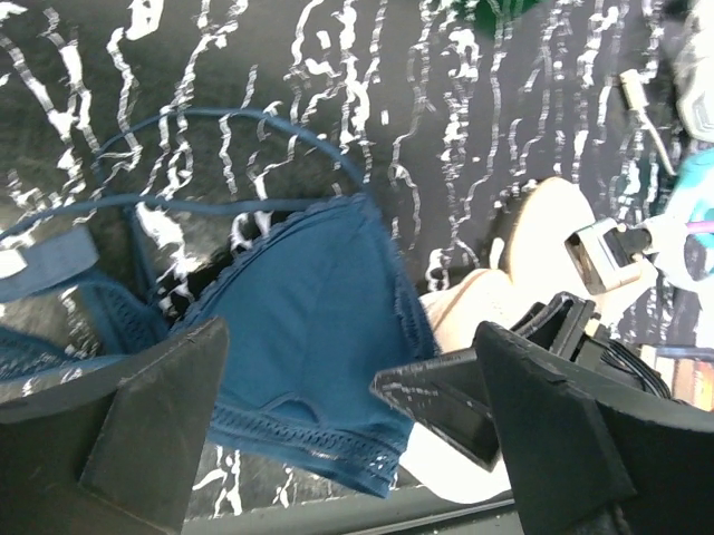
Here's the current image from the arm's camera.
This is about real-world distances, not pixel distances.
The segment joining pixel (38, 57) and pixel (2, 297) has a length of 0.120 meters.
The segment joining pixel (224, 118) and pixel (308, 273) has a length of 0.108 meters.
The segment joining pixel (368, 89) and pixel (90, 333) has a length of 0.243 meters.
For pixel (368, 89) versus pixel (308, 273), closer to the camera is pixel (308, 273).
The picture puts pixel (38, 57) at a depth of 0.214 meters.
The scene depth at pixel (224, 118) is 0.265 meters.
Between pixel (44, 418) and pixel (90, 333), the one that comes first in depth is pixel (44, 418).
